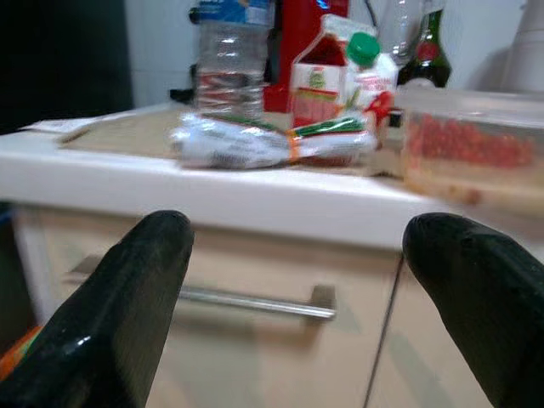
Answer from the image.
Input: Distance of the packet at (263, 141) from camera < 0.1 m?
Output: Nope
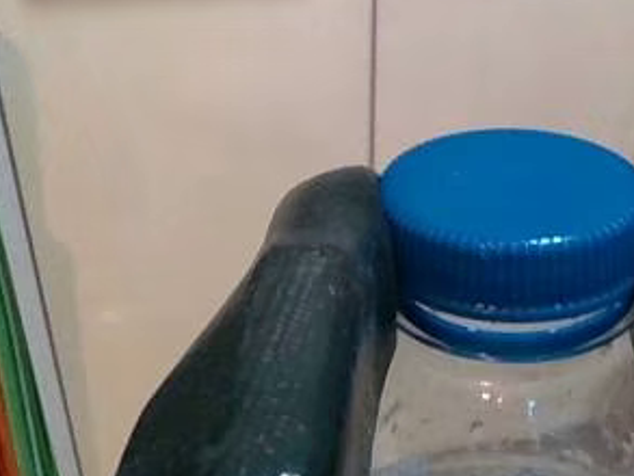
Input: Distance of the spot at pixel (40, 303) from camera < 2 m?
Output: Yep
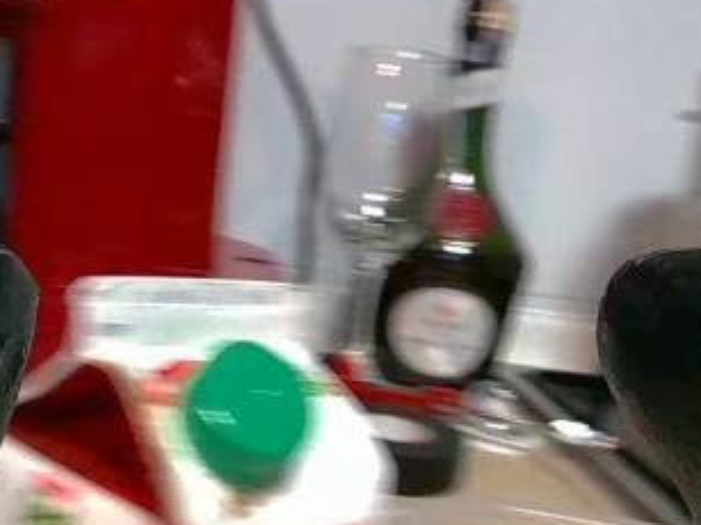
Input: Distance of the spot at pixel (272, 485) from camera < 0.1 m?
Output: Nope
